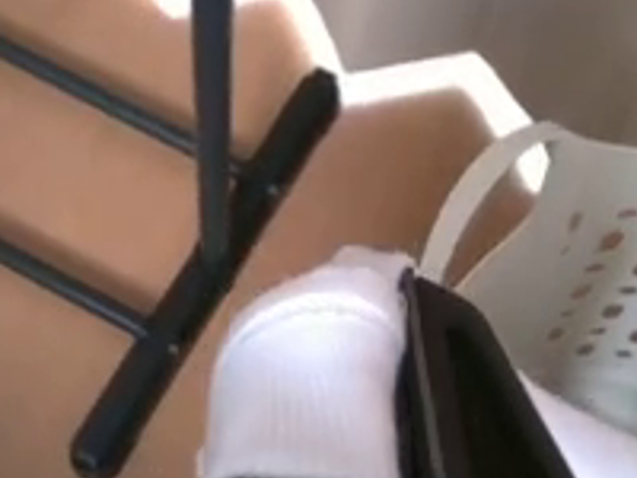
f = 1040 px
line length the surface at [479, 97] to the surface at [632, 218] = 0.39m
straight-line distance the surface at [383, 224] to the surface at [629, 36] = 0.25m
the surface at [479, 97] range from camera = 0.97m
the surface at [164, 476] distance from lens = 0.80m
distance camera to the surface at [635, 237] = 0.62m
the surface at [383, 224] z-depth = 0.91m
